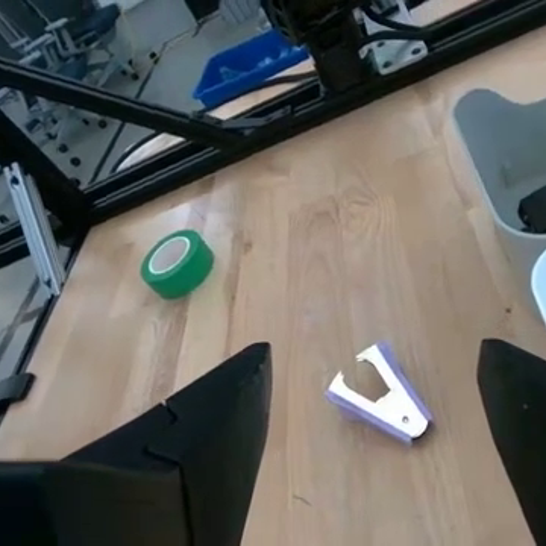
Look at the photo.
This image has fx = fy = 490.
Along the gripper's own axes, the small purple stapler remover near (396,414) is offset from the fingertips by 26 mm to the right, 101 mm down and 115 mm forward.
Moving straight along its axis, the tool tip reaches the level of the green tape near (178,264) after 294 mm.
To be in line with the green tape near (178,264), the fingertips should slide 136 mm to the left.
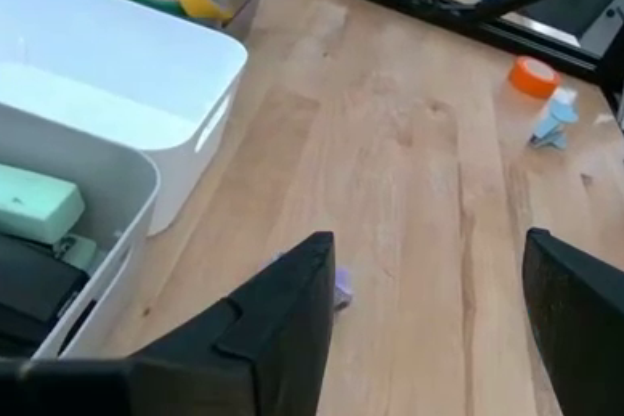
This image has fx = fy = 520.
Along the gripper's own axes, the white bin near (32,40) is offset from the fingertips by 263 mm to the left, 7 mm up and 285 mm forward.
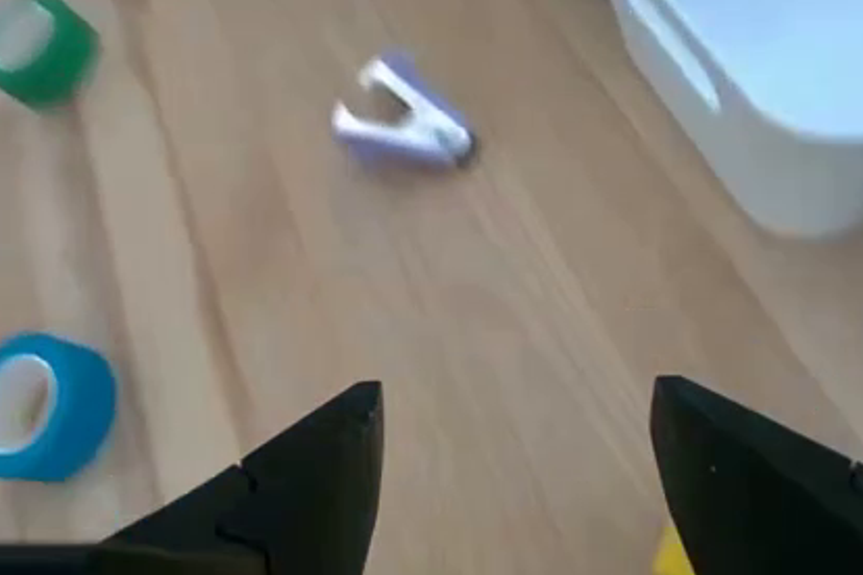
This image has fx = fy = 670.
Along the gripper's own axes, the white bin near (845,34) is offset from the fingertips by 134 mm to the right, 57 mm up and 164 mm forward.
